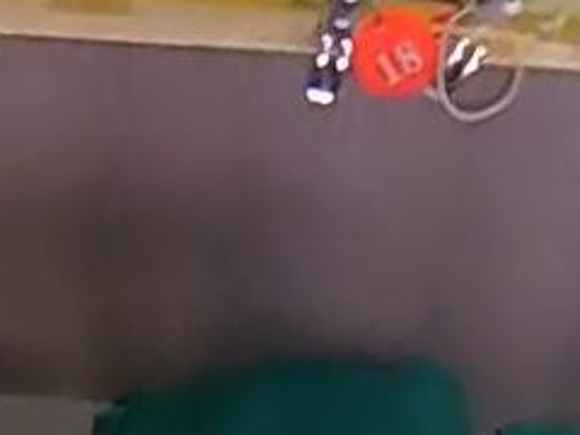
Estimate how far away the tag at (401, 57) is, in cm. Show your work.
Endpoints: (350, 53), (440, 53)
Real span ≈ 3.6 cm
Span in pixels = 440 - 350 = 90 px
Focal length ≈ 1400 px
Depth = focal length * real span / span in pixels = 1400 * 3.6 / 90 = 56.0 cm
